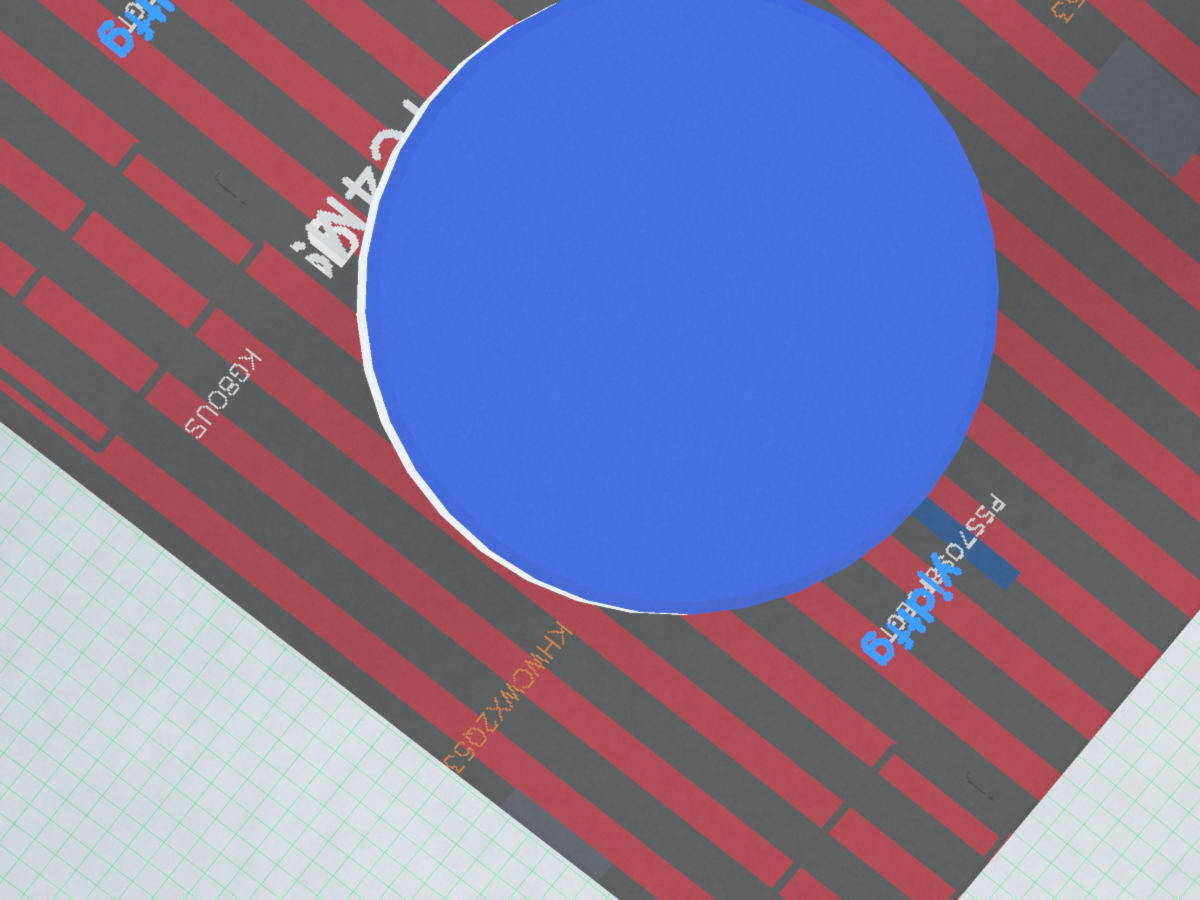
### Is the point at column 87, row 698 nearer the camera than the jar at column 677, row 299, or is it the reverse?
jar at column 677, row 299

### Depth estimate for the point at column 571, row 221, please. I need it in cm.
18.7

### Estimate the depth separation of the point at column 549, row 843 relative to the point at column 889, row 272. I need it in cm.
14.7

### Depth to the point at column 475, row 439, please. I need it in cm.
18.9

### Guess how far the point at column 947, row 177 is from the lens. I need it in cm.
18.8

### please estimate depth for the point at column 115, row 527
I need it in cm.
97.9

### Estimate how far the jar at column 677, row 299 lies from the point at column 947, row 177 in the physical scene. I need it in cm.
3.7

